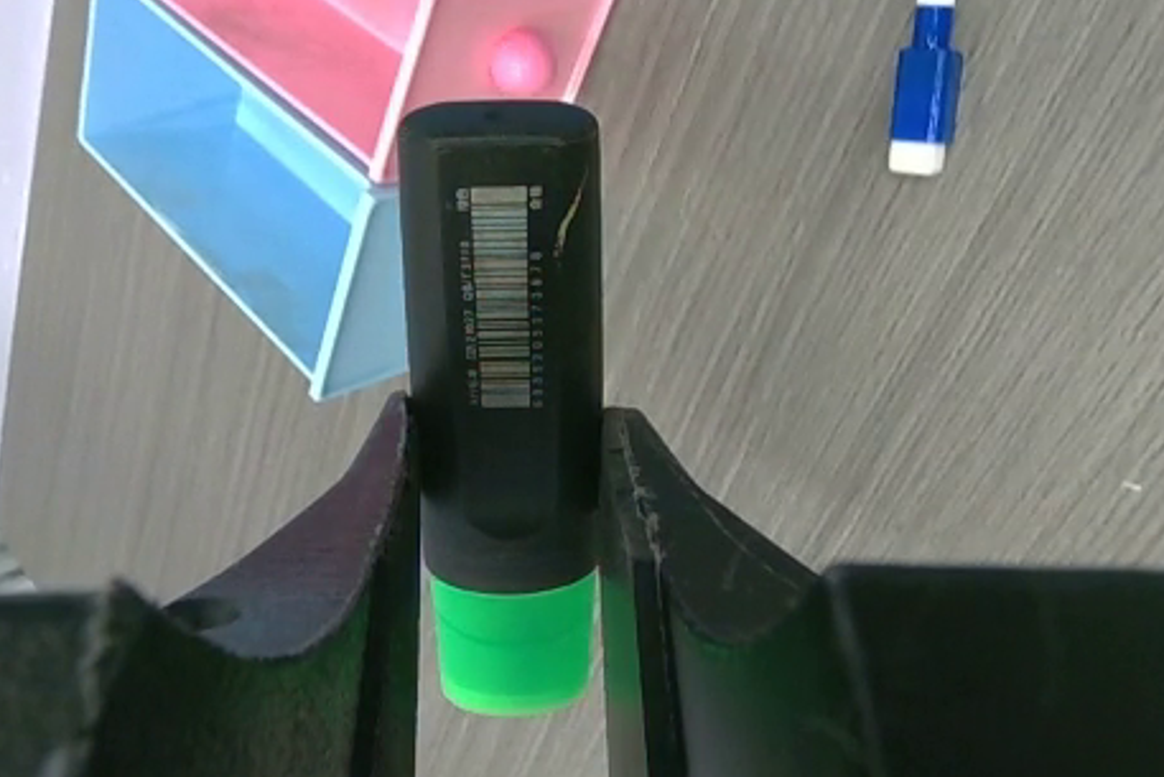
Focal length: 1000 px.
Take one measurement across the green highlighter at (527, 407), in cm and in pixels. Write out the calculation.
Real size ≈ 2.5 cm
Edge pixels: (413, 412), (602, 404)
Size in pixels = √((602 − 413)² + (412 − 404)²) = 189 px
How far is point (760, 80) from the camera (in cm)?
28.0
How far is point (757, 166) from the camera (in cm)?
28.4
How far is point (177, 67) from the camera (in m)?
0.396
